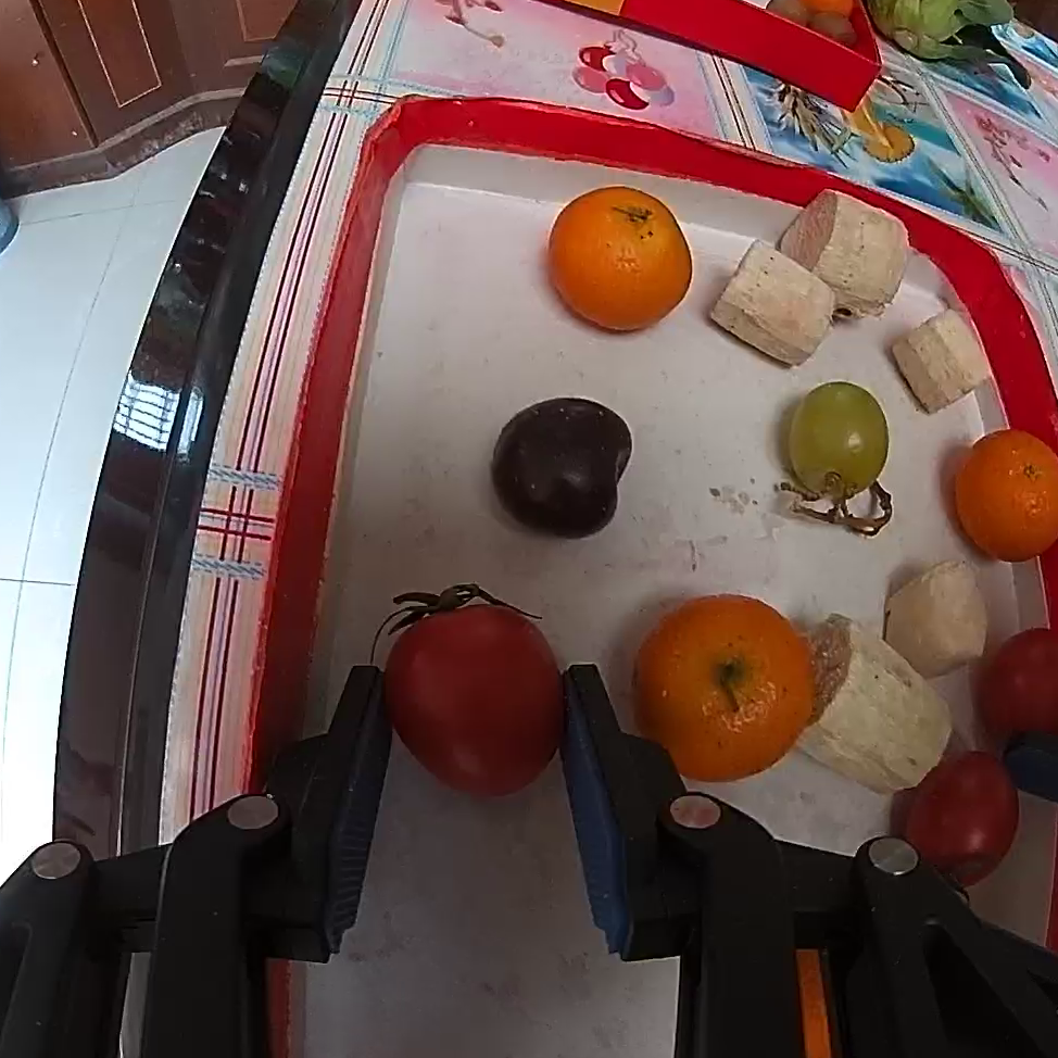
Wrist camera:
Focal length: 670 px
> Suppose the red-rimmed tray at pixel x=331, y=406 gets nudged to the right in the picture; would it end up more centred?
Yes.
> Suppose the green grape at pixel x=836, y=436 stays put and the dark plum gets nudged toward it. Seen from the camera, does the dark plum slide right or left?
Right.
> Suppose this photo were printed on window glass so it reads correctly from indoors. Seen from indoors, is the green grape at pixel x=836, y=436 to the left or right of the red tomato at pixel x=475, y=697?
Right.
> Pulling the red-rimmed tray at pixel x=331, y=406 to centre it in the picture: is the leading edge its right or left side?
Right.
